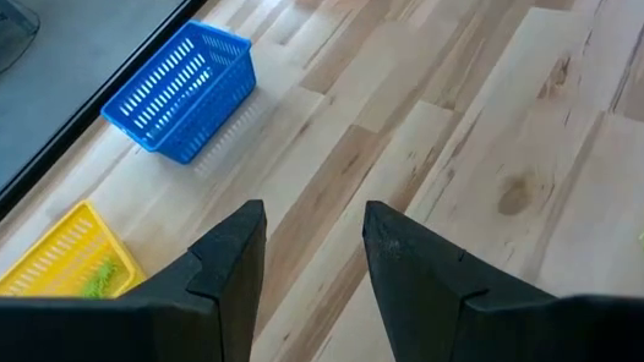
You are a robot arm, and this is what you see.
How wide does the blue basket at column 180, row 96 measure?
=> 166 millimeters
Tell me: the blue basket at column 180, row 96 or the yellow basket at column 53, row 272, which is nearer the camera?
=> the yellow basket
